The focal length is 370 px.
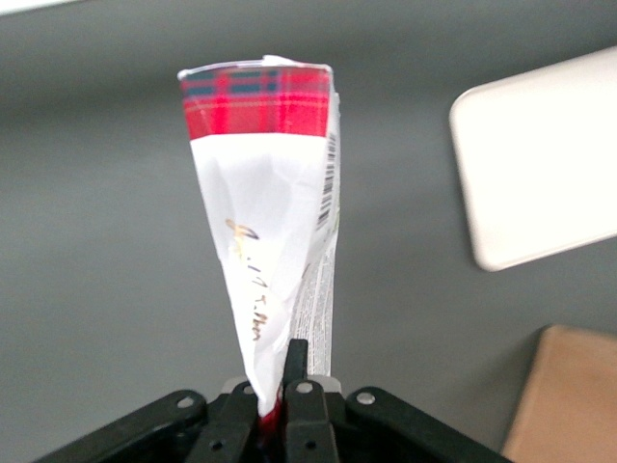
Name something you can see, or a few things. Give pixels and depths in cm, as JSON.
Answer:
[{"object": "red cookie box", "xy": [275, 212], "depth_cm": 10.0}, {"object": "tray", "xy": [540, 163], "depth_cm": 53.8}]

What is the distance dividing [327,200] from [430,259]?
475mm

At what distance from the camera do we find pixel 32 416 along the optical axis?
0.540m

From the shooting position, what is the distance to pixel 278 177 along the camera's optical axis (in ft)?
0.324

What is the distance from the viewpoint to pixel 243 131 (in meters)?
0.096

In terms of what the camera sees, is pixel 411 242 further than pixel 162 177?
Yes

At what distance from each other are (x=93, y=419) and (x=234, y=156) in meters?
0.616

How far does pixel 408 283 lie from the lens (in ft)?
1.813

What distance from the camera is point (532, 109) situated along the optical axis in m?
0.522

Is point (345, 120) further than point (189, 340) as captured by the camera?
No

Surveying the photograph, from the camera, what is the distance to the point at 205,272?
0.523 m

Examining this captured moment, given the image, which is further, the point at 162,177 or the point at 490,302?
the point at 490,302

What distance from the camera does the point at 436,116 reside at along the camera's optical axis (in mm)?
512

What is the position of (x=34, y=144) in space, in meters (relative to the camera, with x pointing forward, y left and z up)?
(0.474, 0.353, 0.118)

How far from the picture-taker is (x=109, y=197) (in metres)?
0.494

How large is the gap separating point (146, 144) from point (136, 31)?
136 mm

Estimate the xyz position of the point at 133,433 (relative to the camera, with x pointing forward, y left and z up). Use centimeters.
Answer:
(9.5, 4.5, -5.0)

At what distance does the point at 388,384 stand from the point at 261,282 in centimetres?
54.2
